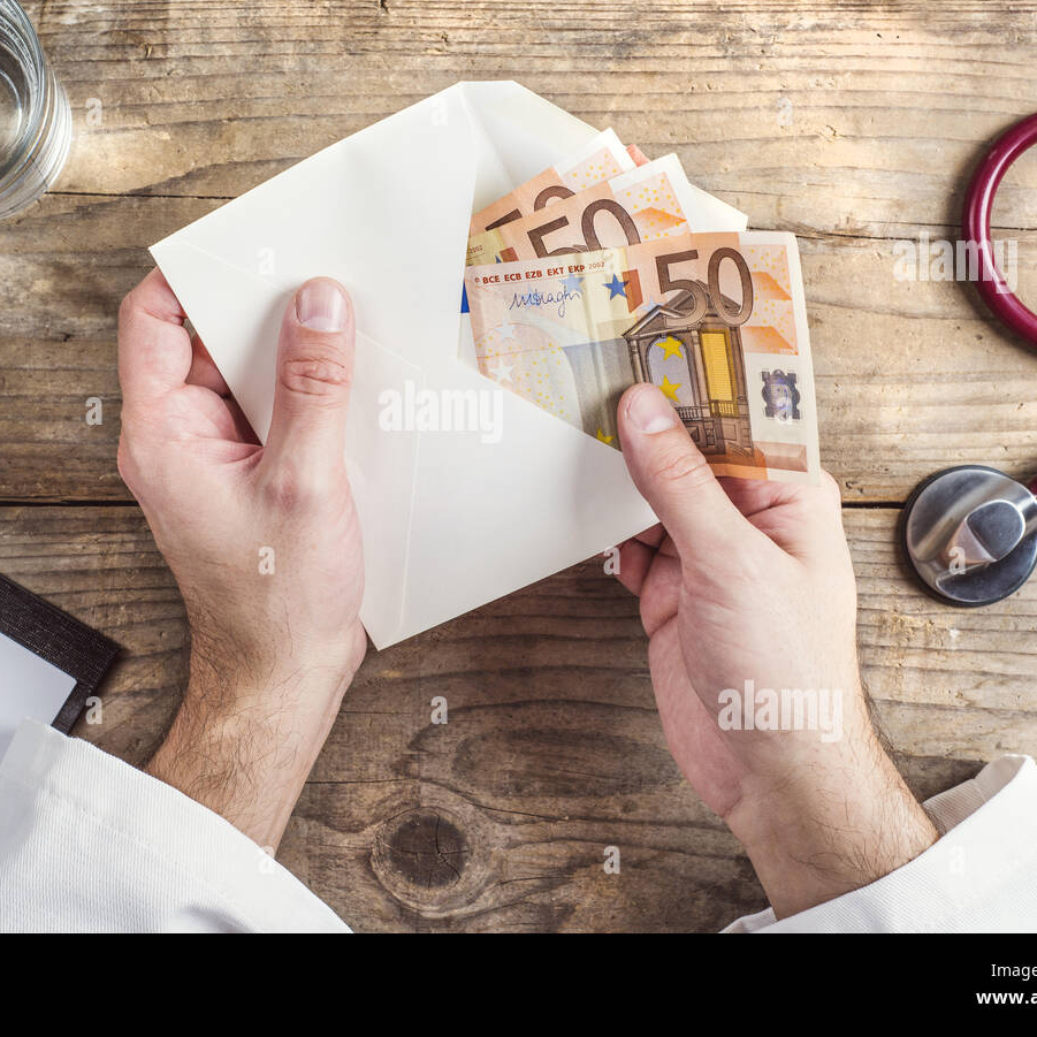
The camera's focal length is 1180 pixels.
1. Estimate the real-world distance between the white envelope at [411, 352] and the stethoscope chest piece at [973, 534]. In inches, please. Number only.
7.6
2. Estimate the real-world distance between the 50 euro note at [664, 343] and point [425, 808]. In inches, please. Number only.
6.8
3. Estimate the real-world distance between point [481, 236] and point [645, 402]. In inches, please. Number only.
3.0
